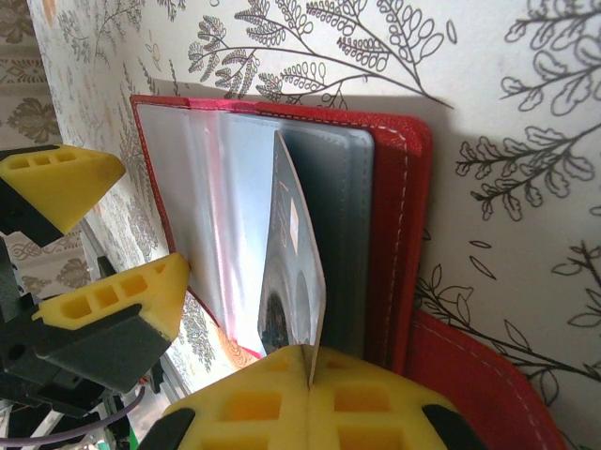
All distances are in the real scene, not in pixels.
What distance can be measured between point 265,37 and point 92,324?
124 millimetres

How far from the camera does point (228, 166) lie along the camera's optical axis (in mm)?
125

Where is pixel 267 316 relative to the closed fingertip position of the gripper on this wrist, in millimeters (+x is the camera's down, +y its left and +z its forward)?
(-4, 14, 34)

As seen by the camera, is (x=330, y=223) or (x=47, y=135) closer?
(x=330, y=223)

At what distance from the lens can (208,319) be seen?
7.92 inches

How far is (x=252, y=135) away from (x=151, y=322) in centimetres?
9.9

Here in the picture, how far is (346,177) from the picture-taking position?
0.081 meters

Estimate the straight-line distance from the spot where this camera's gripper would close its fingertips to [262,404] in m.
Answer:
0.024

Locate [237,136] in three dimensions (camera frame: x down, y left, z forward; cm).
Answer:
(-2.8, 2.1, 11.5)

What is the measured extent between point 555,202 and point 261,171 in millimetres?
75

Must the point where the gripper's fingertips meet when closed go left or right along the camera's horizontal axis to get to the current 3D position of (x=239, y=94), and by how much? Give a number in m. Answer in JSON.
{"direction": "left", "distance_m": 0.021}

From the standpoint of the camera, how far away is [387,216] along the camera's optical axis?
7.6 cm

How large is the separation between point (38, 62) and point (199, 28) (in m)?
0.567

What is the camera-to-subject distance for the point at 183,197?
0.169 meters

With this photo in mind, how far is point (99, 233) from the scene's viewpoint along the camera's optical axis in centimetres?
46.3

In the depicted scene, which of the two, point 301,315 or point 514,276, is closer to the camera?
point 514,276

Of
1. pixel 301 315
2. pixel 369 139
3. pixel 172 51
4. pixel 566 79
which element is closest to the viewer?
pixel 566 79

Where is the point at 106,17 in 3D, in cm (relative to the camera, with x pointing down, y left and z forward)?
(-12.0, 11.4, 20.9)

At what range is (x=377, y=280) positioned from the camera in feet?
0.274

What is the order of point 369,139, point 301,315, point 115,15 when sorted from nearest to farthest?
point 369,139
point 301,315
point 115,15

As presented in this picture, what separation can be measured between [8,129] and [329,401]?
2.221 ft

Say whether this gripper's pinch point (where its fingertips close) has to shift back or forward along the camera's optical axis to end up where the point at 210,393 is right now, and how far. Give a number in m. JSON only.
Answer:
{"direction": "back", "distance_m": 0.025}

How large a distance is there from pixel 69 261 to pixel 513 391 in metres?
0.757

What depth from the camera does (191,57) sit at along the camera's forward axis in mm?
138

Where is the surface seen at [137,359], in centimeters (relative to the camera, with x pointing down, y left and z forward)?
(6.2, 7.6, 16.7)

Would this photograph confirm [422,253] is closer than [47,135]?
Yes

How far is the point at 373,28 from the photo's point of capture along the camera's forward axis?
0.237ft
